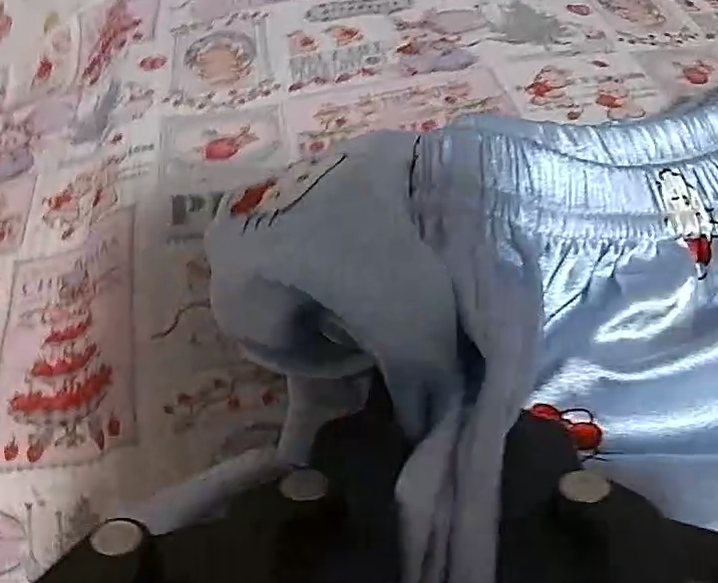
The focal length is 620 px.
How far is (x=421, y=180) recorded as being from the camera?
0.381ft

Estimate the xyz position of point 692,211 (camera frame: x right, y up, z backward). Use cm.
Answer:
(7.6, 1.7, -12.6)

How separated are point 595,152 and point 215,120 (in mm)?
124

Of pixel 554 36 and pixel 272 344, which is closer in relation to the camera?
pixel 272 344

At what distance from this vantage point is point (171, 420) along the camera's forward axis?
136 mm

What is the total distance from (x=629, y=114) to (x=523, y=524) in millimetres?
157

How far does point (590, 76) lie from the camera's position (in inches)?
7.75

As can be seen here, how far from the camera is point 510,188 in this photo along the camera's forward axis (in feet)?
0.39

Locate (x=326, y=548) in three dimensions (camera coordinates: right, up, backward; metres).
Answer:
(-0.005, -0.034, -0.076)

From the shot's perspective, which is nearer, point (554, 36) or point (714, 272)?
point (714, 272)

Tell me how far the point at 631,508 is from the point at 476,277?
0.167 feet

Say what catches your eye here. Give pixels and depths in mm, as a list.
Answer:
- patterned bed sheet (57,162): 202 mm

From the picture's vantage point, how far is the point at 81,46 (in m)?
0.25

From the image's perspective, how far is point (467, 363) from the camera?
4.16 inches

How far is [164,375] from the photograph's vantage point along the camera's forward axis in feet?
0.47

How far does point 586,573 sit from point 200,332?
0.355ft

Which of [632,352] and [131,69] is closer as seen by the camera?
[632,352]

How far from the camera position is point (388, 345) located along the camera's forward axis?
102mm
